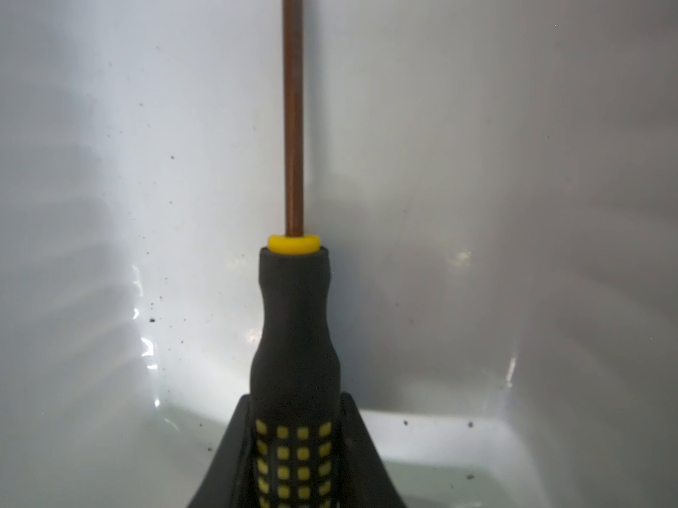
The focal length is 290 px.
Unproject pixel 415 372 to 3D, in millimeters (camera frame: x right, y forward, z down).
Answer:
(23, 95, 35)

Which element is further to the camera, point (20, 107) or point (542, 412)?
point (542, 412)

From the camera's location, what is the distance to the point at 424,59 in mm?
68

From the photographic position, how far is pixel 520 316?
8.5 centimetres

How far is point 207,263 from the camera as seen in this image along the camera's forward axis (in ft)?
0.301

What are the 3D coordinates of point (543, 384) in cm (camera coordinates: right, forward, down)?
(5.8, 9.1, 3.5)

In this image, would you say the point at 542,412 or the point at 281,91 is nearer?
the point at 281,91

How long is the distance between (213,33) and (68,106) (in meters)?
0.047

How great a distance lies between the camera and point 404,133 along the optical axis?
0.073 meters

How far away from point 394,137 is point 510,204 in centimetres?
3.3

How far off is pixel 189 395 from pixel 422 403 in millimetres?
90

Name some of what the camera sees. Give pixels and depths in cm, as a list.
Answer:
- screwdriver [296,316]: 6.9 cm
- white bin [37,220]: 6.9 cm

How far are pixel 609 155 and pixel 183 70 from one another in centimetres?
10.7

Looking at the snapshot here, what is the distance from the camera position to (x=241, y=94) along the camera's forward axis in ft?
0.245

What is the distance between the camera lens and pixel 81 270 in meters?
0.081

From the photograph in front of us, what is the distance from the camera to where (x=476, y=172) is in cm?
7.4

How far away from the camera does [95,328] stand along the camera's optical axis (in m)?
0.088
